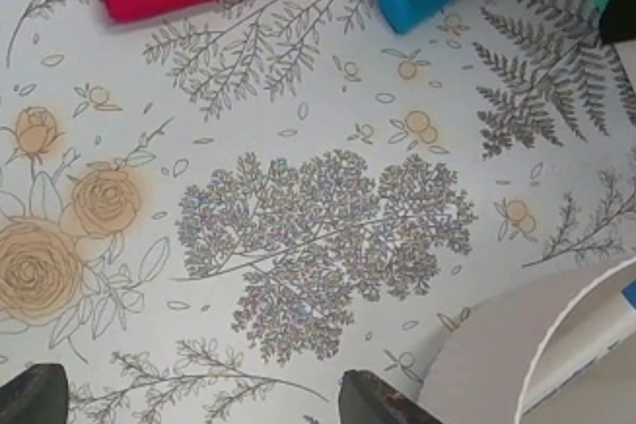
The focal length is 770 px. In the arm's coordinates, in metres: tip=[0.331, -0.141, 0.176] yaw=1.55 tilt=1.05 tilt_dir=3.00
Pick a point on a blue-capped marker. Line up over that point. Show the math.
Blue-capped marker: at (623, 310)
Spot straight below the gripper: (127, 399)
Gap right in the image ~ 0.150 m
Gap up in the image ~ 0.028 m
Image right, in the arm's axes = (cos(yaw), sin(yaw)) = (cos(1.55), sin(1.55)) = (0.021, 1.000)
Image up, in the arm's axes = (-sin(yaw), cos(yaw)) = (-1.000, 0.021)
Move = gap right * image right + gap up * image up = 0.150 * (0.021, 1.000) + 0.028 * (-1.000, 0.021) = (-0.025, 0.151) m
Target = tip + move = (0.331, -0.141) + (-0.025, 0.151) = (0.306, 0.010) m
Length of the move = sqrt((-0.025)**2 + 0.151**2) = 0.153 m
Lined up before the move (within 0.02 m)? 0.153 >= 0.02, so no
